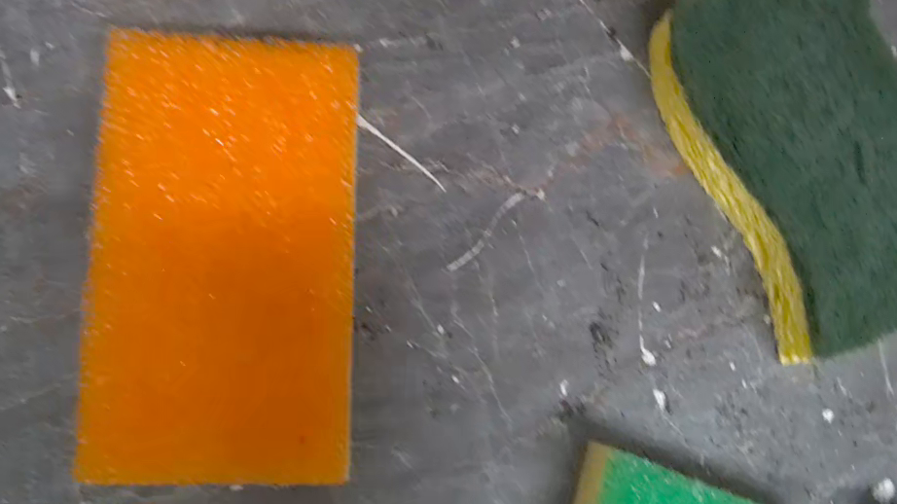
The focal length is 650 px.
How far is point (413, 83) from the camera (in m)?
0.208
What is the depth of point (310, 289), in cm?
17.4
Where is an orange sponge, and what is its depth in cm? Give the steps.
Location: (224, 202)
Edge pixels: (211, 483), (227, 39)
Apparent size = sqrt((227 - 211)^2 + (483 - 39)^2) = 444 px
Physical size ≈ 11.2 cm
Depth = focal length * physical size / apparent size = 650 * 11.2 / 444 = 16.4 cm
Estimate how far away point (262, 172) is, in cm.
17.8
